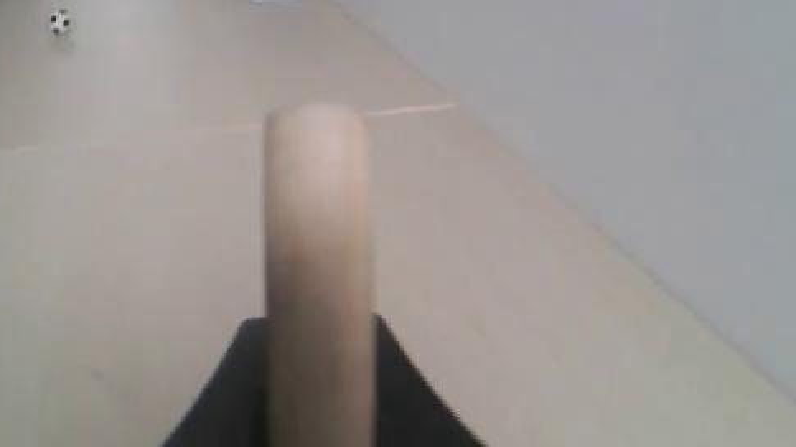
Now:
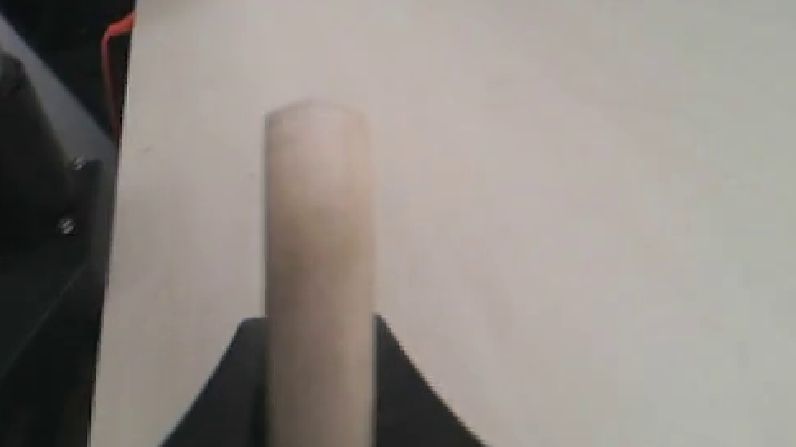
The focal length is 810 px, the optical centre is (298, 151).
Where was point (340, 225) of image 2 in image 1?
moved
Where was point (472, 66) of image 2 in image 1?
[5, 283]
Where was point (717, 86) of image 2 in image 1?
[208, 347]
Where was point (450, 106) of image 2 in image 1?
out of view
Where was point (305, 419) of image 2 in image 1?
moved
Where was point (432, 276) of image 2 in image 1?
out of view
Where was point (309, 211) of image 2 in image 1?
moved
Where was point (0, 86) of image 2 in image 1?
out of view
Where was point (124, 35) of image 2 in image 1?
out of view
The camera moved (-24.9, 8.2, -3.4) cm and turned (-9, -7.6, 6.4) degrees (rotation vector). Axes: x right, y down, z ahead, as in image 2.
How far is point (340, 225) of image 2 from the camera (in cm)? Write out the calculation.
Match in image 1: it moved, so can't triangulate
Depth ≈ 7.7 cm
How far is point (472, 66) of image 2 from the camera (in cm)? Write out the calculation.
Match in image 1: (5, 283)
Lens distortion: small
Without the rotation = (5, 283) rotated by (9, 7.6, -6.4) degrees = (134, 177)
Shift in x = 134 - 472 = -338 px
Pixels from centre = 134 - 298 = -164 px
Depth = (focal length · move right - pixels from centre · move ahead) / shift = (810 · (-24.9) - (-164) · (-3.4)) / (-338) = (-20169 - 557.6) / (-338) = -20726.6 / (-338) = 61.3 cm
